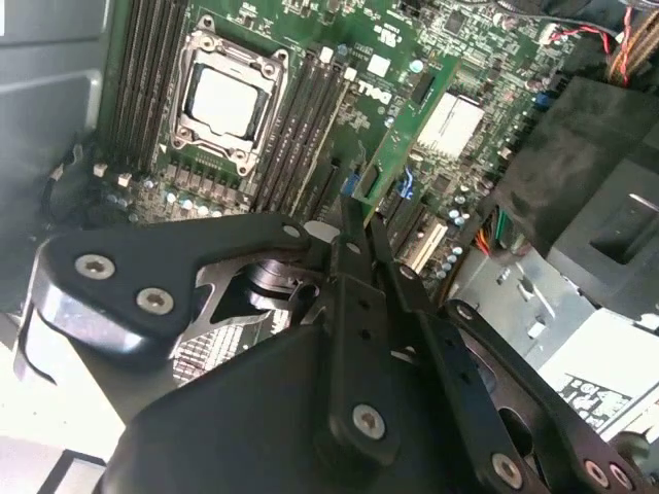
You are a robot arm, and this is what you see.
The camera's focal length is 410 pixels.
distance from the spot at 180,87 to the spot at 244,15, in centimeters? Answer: I get 7.0cm.
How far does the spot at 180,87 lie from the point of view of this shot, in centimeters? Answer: Estimated at 30.3cm.
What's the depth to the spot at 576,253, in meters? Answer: Depth: 0.221m.
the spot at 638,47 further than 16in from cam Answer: No
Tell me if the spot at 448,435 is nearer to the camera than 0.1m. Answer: Yes
